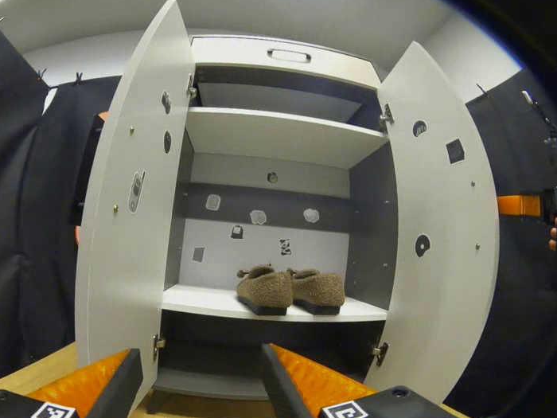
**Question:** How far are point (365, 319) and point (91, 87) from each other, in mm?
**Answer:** 1418 mm.

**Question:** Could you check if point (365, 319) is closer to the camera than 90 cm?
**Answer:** Yep.

